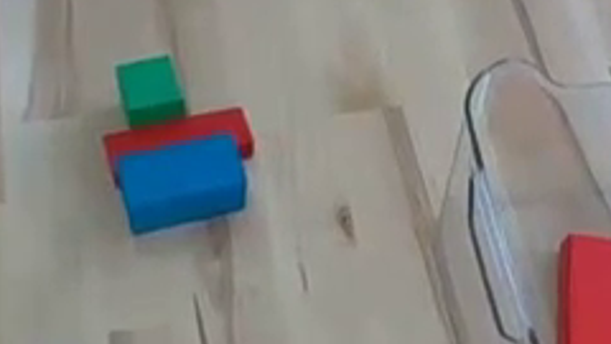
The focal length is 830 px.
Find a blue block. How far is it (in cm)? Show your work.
Pixel: (182, 179)
Endpoints: (122, 197), (244, 169)
Apparent size = √((244 - 122)² + (197 - 169)²) = 125 px
Real size ≈ 6.1 cm
Depth = focal length × real size / apparent size = 830 × 6.1 / 125 = 40.5 cm
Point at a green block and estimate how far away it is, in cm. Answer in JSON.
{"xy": [148, 77], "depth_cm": 42.7}
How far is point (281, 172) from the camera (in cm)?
44.3
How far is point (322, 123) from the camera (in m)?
0.457
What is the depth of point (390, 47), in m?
0.483
